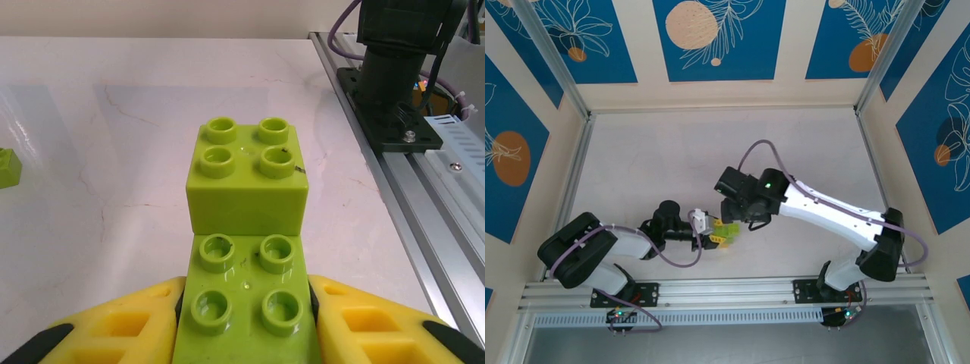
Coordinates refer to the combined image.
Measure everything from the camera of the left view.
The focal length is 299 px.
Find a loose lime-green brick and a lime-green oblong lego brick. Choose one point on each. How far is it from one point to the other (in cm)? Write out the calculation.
Loose lime-green brick: pixel (6, 169), depth ≈ 24.8 cm
Lime-green oblong lego brick: pixel (246, 291), depth ≈ 7.2 cm
Offset across the image ≈ 20.3 cm
Depth offset = 24.8 - 7.2 = 17.6 cm
Total distance = √(offset across the image² + depth offset²) = √(20.3² + 17.6²) = 26.9 cm
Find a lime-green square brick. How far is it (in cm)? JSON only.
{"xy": [246, 178], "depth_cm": 7.7}
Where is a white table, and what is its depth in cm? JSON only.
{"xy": [114, 114], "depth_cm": 35.3}
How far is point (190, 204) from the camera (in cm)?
7.8
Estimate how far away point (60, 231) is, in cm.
22.2
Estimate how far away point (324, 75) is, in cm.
43.9
